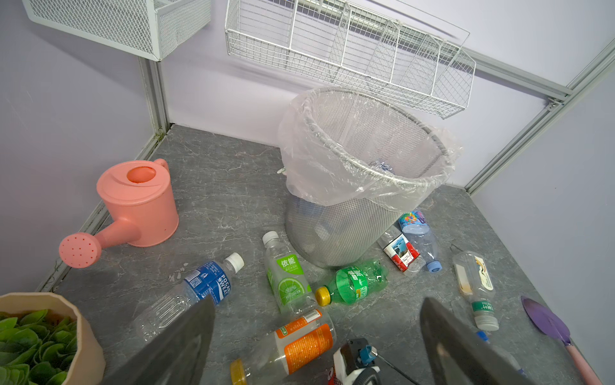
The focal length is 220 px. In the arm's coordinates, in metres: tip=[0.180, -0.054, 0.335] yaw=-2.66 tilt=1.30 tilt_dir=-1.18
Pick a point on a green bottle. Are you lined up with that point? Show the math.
Green bottle: at (359, 279)
Where the gripper would land if lowered straight down: below the picture
Gap right in the picture ≈ 0.184 m
Gap up in the picture ≈ 0.159 m
Picture right, in the arm's axes = (cos(yaw), sin(yaw)) = (cos(-2.66), sin(-2.66)) = (-0.886, -0.463)
Picture up, in the arm's axes = (-sin(yaw), cos(yaw)) = (0.463, -0.886)
Move = gap right × picture right + gap up × picture up = 0.184 × (-0.886, -0.463) + 0.159 × (0.463, -0.886) = (-0.089, -0.226) m
Target = tip + move = (0.180, -0.054) + (-0.089, -0.226) = (0.091, -0.280) m
Distance to move = √((-0.089)² + (-0.226)²) = 0.243 m
Lined up (within 0.02 m)? 0.243 ≥ 0.02, so no
